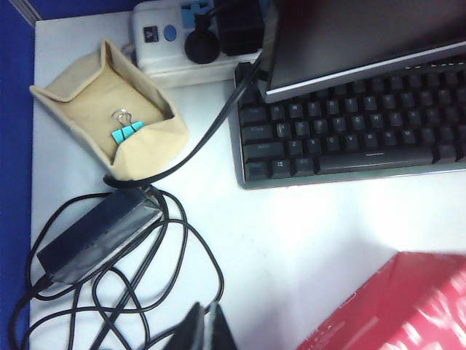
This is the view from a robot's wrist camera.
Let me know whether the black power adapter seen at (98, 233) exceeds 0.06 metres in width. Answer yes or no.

no

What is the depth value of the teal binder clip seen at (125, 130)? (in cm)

approximately 34.8 centimetres

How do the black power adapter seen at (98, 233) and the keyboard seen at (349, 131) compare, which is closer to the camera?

the black power adapter

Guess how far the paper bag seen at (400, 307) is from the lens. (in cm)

approximately 24.0 centimetres

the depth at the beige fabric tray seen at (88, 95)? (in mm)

approximately 367 millimetres

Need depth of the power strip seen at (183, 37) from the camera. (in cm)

approximately 36.4 centimetres

